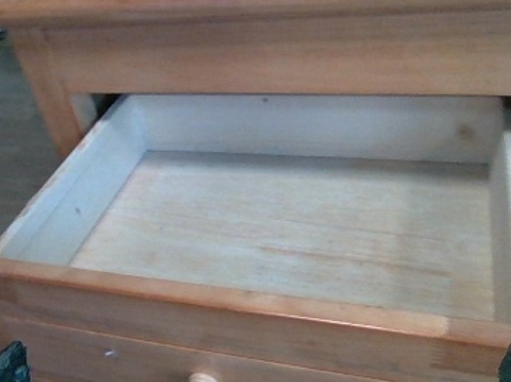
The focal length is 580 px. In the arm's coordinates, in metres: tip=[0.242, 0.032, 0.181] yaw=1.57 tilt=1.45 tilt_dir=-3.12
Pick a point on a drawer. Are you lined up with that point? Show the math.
Drawer: at (248, 356)
Where the gripper would land, going straight down: below the picture
Gap right in the picture ~ -0.017 m
Gap up in the picture ~ 0.142 m
Picture right, in the arm's axes = (cos(yaw), sin(yaw)) = (cos(1.57), sin(1.57)) = (0.001, 1.000)
Picture up, in the arm's axes = (-sin(yaw), cos(yaw)) = (-1.000, 0.001)
Move = gap right * picture right + gap up * picture up = -0.017 * (0.001, 1.000) + 0.142 * (-1.000, 0.001) = (-0.142, -0.017) m
Target = tip + move = (0.242, 0.032) + (-0.142, -0.017) = (0.100, 0.015) m
Length of the move = sqrt((-0.142)**2 + (-0.017)**2) = 0.143 m
Lined up (within 0.02 m)? 0.143 >= 0.02, so no
